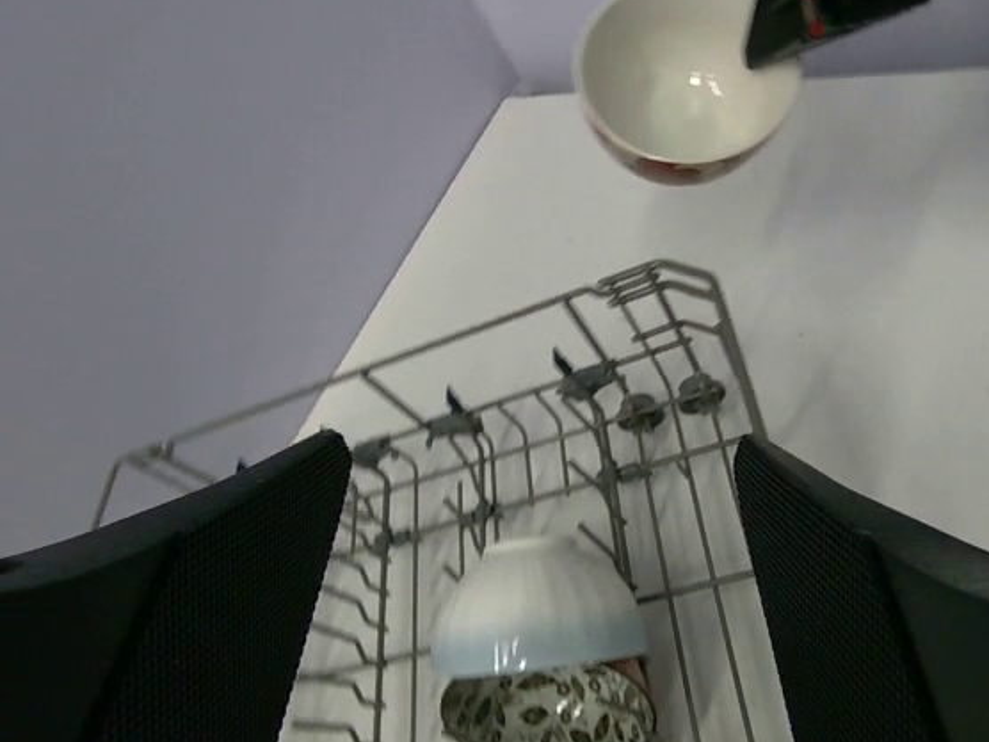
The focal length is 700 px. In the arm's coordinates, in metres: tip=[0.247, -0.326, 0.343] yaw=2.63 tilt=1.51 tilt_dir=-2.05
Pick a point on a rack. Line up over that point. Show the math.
Rack: pixel (607, 445)
Going straight down, the gripper lands at: (780, 706)
Gap right in the image ≈ -0.094 m
Gap up in the image ≈ 0.176 m
Image right, in the arm's axes = (cos(yaw), sin(yaw)) = (cos(2.63), sin(2.63)) = (-0.872, 0.490)
Image up, in the arm's axes = (-sin(yaw), cos(yaw)) = (-0.490, -0.872)
Move = gap right * image right + gap up * image up = -0.094 * (-0.872, 0.490) + 0.176 * (-0.490, -0.872) = (-0.004, -0.200) m
Target = tip + move = (0.247, -0.326) + (-0.004, -0.200) = (0.243, -0.526) m
Distance to move = sqrt((-0.004)^2 + (-0.200)^2) = 0.200 m
Lined up before moving (within 0.02 m)? 0.200 >= 0.02, so no
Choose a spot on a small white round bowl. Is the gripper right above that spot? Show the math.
Small white round bowl: pixel (673, 102)
Going straight down, the gripper lands at: (780, 706)
Gap right in the image ≈ 0.015 m, ignoring height (the point only appears left of the landing spot because of the viewpoint)
Gap up in the image ≈ 0.294 m
Image right, in the arm's axes = (cos(yaw), sin(yaw)) = (cos(2.63), sin(2.63)) = (-0.872, 0.490)
Image up, in the arm's axes = (-sin(yaw), cos(yaw)) = (-0.490, -0.872)
Move = gap right * image right + gap up * image up = 0.015 * (-0.872, 0.490) + 0.294 * (-0.490, -0.872) = (-0.157, -0.249) m
Target = tip + move = (0.247, -0.326) + (-0.157, -0.249) = (0.090, -0.575) m
Distance to move = sqrt((-0.157)^2 + (-0.249)^2) = 0.294 m
Lined up (within 0.02 m)? 0.294 >= 0.02, so no
